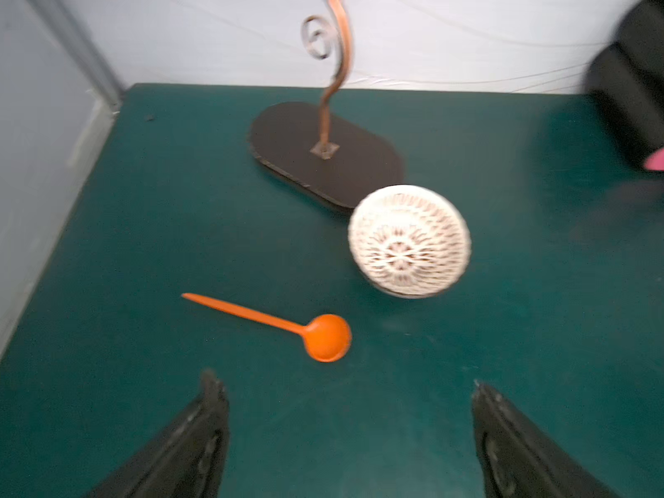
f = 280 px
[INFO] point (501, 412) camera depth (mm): 77
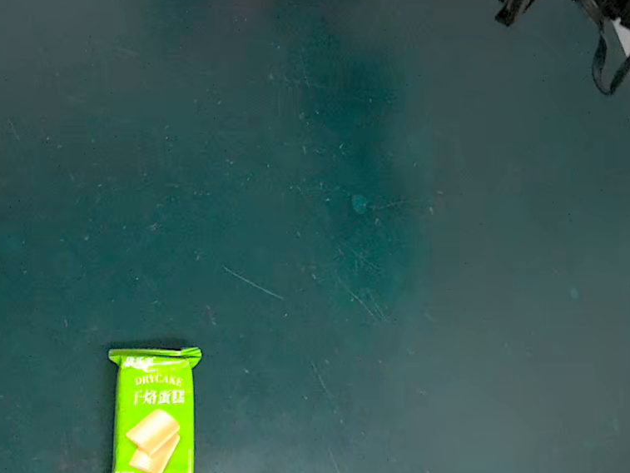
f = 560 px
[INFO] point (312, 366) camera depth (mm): 360
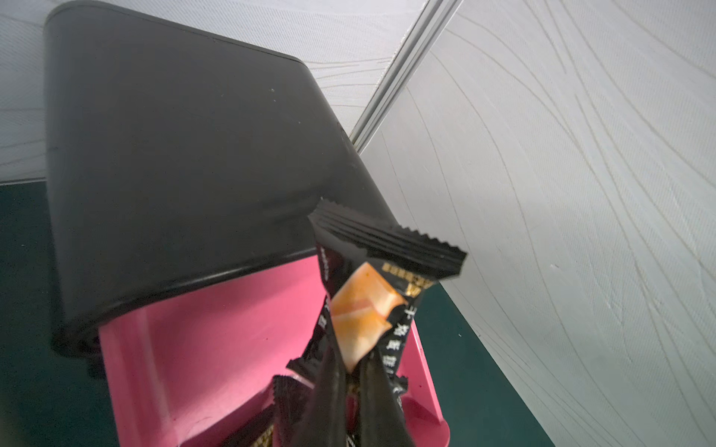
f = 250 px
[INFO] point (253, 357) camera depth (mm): 143
